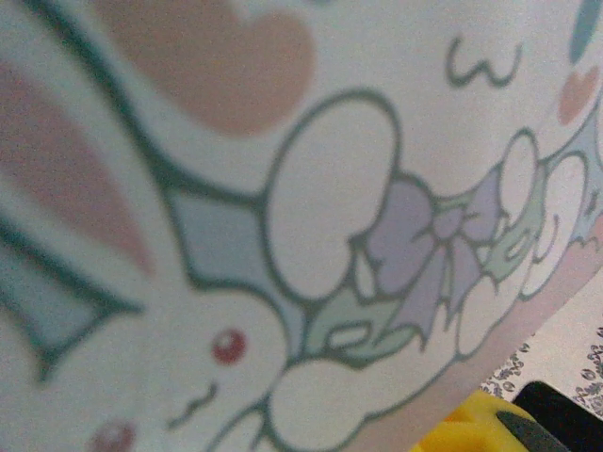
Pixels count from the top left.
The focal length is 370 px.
### What's the depth to the spot at [555, 327]? A rough figure will do.
51 centimeters.

### Depth estimate for the spot at [545, 337], please. A rough figure will do.
51 centimeters.

### Camera distance of the spot at [530, 379]? A rough figure will do.
51 centimeters.

### The spot at [598, 320] is how far from the camera? A rough figure will do.
49 centimeters.

